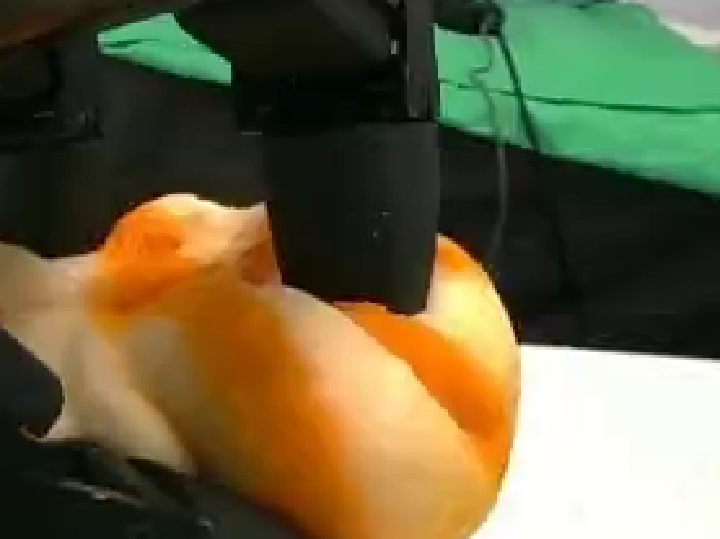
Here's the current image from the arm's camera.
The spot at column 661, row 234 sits 71.4 centimetres from the camera.
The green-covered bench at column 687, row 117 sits 71.6 centimetres from the camera.
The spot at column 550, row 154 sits 69.0 centimetres from the camera.
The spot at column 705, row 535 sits 39.6 centimetres from the camera.
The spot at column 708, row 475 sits 44.2 centimetres from the camera.
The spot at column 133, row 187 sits 67.6 centimetres from the camera.
